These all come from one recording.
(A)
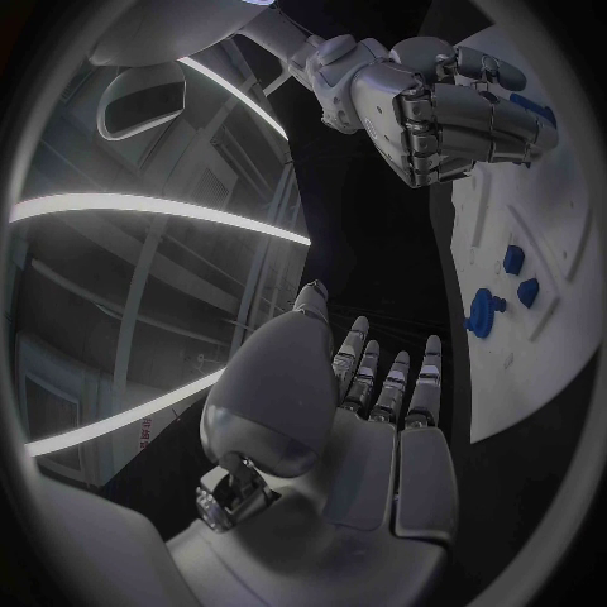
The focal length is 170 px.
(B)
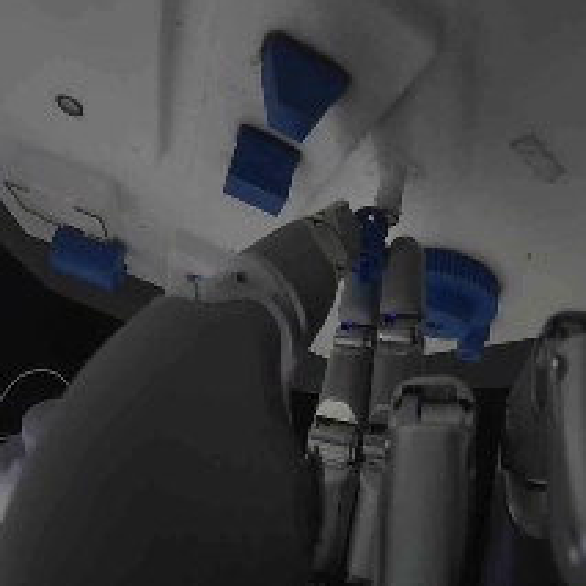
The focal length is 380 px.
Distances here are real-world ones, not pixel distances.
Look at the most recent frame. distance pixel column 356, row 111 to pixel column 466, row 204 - 0.2 feet
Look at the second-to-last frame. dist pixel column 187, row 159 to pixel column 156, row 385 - 8.2 feet
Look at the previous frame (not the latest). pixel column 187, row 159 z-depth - 5.4 feet
